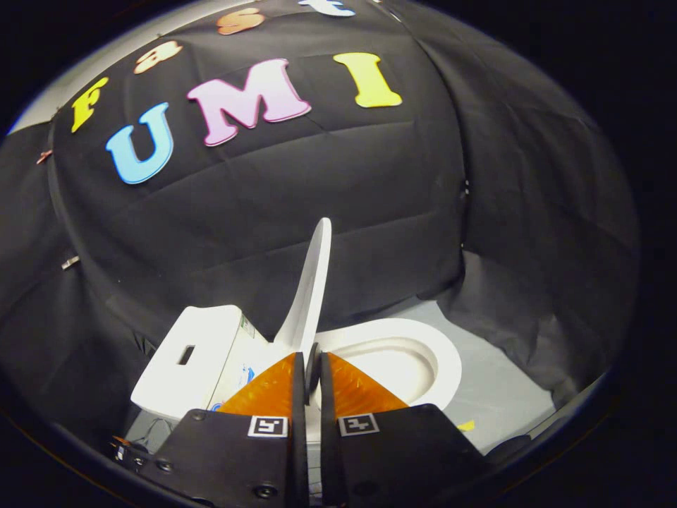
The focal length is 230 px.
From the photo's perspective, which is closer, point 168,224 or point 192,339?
point 192,339

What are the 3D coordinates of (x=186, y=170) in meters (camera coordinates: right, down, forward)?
(-0.475, -0.319, 0.580)

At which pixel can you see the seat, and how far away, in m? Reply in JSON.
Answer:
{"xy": [417, 352], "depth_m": 0.486}

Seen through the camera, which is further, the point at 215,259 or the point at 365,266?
the point at 365,266

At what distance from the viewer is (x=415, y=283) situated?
102.7 centimetres

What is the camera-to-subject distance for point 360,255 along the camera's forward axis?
2.813 feet

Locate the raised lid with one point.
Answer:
[309,282]

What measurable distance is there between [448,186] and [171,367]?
3.529ft

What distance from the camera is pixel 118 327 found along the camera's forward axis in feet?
2.249

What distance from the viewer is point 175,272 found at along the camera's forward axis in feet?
2.424

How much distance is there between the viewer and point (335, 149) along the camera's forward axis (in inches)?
25.78

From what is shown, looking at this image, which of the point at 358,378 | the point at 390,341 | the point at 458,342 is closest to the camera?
the point at 358,378

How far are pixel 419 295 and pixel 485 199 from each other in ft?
2.163

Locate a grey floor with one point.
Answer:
[501, 388]

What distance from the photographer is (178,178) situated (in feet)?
1.915

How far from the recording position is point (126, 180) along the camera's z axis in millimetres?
524

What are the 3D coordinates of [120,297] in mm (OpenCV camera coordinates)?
(-984, 217, 681)

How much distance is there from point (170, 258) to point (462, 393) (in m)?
1.246

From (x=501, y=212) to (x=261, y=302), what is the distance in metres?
1.044

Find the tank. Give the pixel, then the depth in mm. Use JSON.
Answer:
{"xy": [191, 352], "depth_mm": 397}

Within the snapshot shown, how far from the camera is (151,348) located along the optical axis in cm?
86.7
